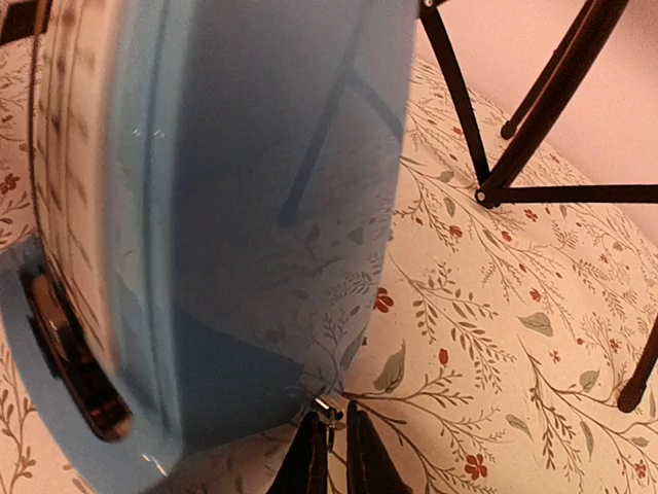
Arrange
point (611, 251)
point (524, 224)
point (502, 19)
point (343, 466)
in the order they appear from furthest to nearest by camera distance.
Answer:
1. point (502, 19)
2. point (611, 251)
3. point (524, 224)
4. point (343, 466)

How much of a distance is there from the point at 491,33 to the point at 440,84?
0.408ft

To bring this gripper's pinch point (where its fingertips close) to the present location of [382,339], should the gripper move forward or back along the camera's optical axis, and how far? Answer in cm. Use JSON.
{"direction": "forward", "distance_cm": 8.1}

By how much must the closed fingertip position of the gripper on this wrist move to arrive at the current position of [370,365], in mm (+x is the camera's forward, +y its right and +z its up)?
(70, 18, -7)

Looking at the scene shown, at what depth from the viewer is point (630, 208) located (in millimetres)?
391

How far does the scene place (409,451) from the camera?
0.139 metres

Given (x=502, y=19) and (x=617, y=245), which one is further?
(x=502, y=19)

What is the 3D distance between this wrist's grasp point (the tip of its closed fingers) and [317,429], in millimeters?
13

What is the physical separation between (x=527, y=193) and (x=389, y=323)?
0.133 m

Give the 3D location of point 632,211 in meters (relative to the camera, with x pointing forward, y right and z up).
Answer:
(0.390, 0.456, 0.050)

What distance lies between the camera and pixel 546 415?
0.165m

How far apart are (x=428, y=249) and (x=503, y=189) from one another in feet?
0.241

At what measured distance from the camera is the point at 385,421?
146 millimetres

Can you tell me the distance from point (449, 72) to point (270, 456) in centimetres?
21.6

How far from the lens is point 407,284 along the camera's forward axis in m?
0.201

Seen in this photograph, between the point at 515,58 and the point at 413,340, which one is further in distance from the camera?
the point at 515,58

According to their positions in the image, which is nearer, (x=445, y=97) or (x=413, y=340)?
(x=413, y=340)

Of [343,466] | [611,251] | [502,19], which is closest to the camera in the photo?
[343,466]

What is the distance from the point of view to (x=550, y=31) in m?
0.360

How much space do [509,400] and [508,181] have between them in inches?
5.93

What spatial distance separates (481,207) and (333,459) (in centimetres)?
22.7

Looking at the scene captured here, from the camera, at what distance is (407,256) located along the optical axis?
0.706 feet

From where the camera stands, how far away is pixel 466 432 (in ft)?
0.493

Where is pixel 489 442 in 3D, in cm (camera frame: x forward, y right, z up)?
(14.8, 8.2, -10.2)

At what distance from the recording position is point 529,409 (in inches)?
6.51

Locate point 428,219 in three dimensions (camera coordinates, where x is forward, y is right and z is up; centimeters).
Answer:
(24.4, 7.0, 1.8)

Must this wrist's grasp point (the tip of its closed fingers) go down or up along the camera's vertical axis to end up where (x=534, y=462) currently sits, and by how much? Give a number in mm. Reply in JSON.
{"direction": "down", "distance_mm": 67}
